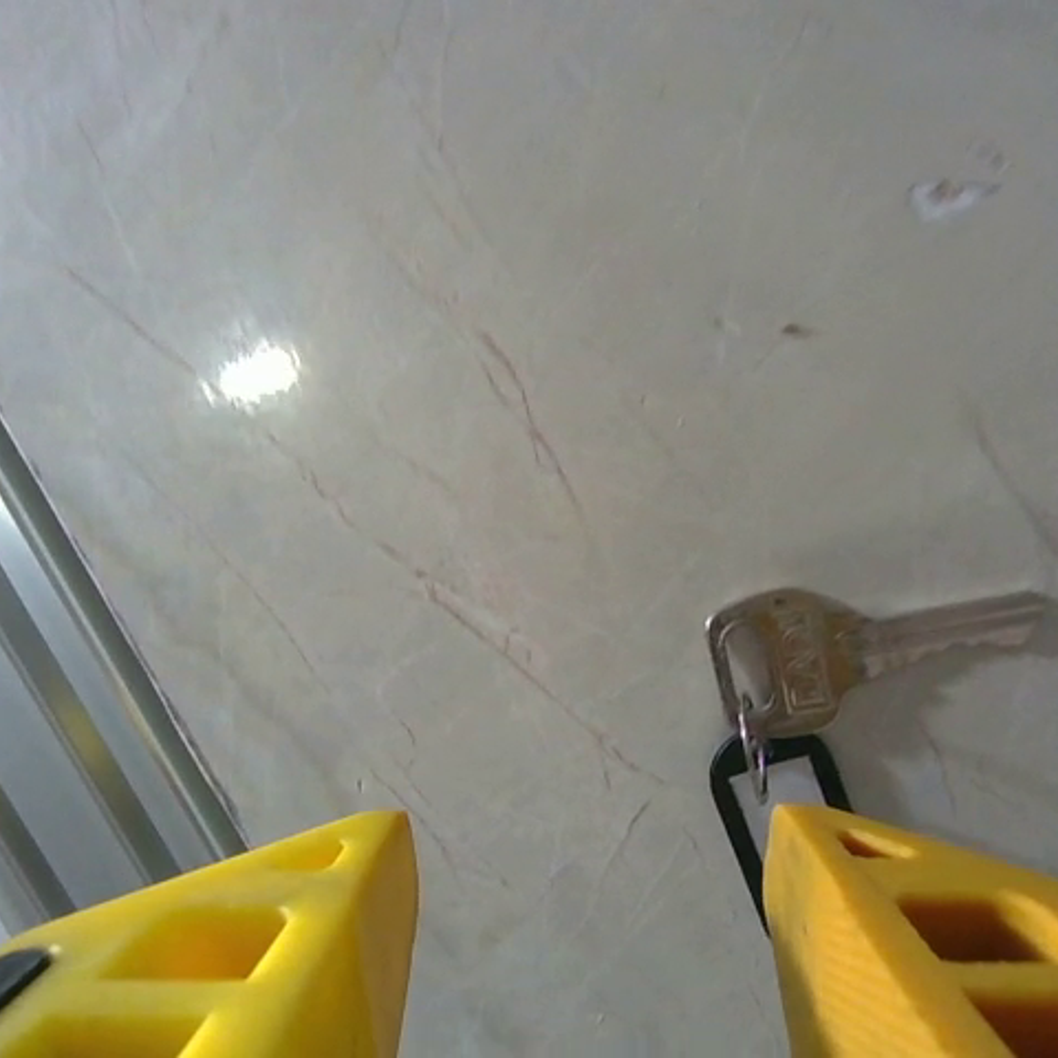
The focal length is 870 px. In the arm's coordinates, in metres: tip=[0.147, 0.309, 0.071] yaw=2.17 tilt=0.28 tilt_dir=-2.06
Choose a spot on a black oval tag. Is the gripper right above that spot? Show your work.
Black oval tag: at (726, 790)
Going straight down, the gripper lands at: (631, 662)
Offset right in the image ≈ 0.016 m
Offset up in the image ≈ -0.023 m
Image right, in the arm's axes = (cos(yaw), sin(yaw)) = (cos(2.17), sin(2.17)) = (-0.564, 0.826)
Image up, in the arm's axes = (-sin(yaw), cos(yaw)) = (-0.826, -0.564)
Move = offset right × image right + offset up × image up = 0.016 × (-0.564, 0.826) + (-0.023) × (-0.826, -0.564) = (0.010, 0.026) m
Goal = tip + move = (0.147, 0.309) + (0.010, 0.026) = (0.157, 0.335) m
Length of the move = √(0.010² + 0.026²) = 0.028 m
Lined up (within 0.02 m)? 0.028 ≥ 0.02, so no
